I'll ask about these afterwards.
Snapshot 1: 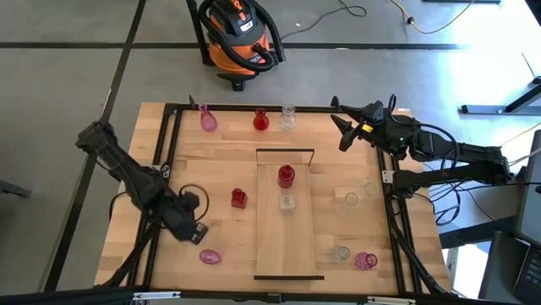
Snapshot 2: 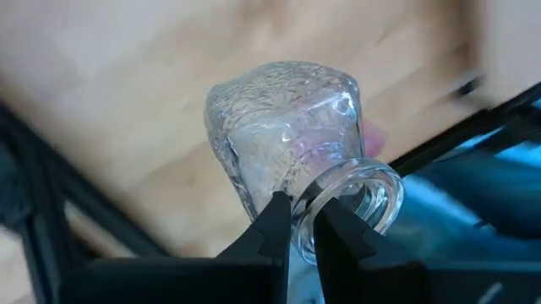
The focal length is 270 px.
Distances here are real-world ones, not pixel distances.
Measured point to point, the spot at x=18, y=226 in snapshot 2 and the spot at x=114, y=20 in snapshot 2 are 16.0 centimeters apart.
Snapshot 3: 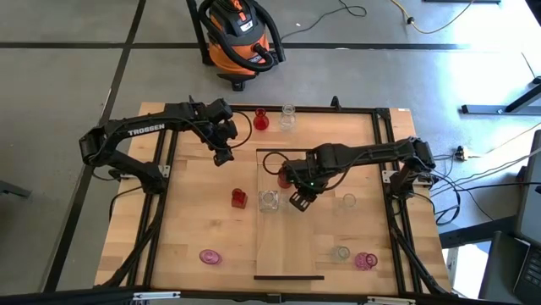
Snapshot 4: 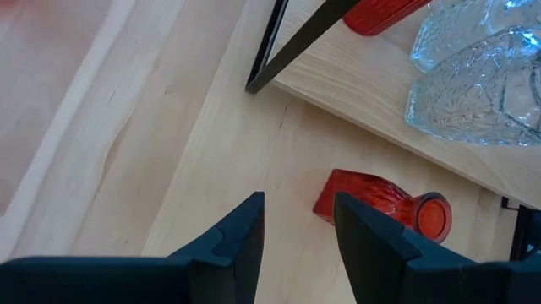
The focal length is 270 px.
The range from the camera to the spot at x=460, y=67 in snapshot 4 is 21.3 centimeters.
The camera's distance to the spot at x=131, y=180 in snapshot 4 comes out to 21.9 centimeters.
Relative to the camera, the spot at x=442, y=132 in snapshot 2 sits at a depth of 33.1 centimeters.
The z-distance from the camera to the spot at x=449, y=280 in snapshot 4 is 4.6 centimeters.
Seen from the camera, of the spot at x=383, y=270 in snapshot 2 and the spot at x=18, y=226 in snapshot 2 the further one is the spot at x=18, y=226 in snapshot 2.
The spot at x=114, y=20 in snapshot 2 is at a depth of 19.8 centimeters.
